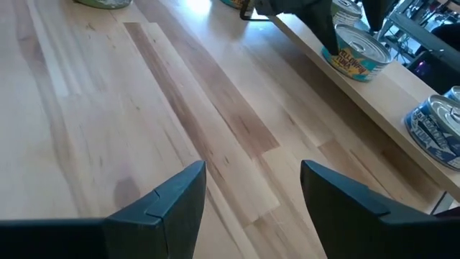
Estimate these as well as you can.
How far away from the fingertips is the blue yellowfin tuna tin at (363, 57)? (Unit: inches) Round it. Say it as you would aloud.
ten inches
